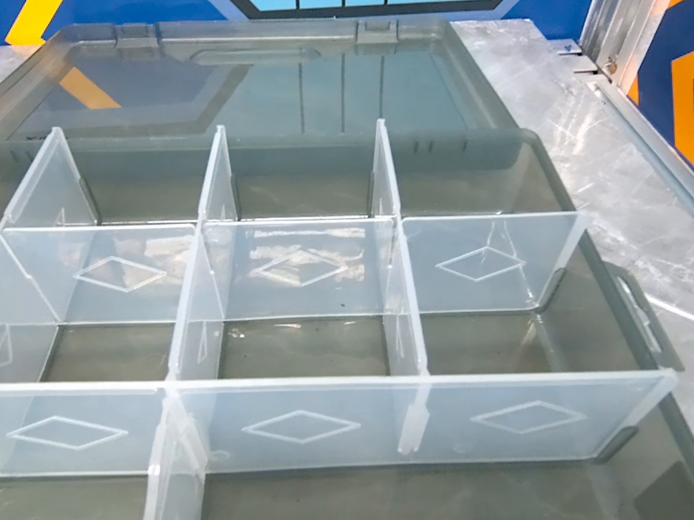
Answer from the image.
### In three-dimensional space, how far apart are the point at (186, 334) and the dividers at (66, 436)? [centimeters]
roughly 4.7cm

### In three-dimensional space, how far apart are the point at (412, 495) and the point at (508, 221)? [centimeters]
roughly 9.9cm

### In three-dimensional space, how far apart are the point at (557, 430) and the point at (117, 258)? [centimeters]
roughly 16.5cm

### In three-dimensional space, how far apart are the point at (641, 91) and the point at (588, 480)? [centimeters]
roughly 36.9cm

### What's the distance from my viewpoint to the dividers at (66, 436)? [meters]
0.148m.

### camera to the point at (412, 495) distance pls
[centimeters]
I'd estimate 17.5cm.

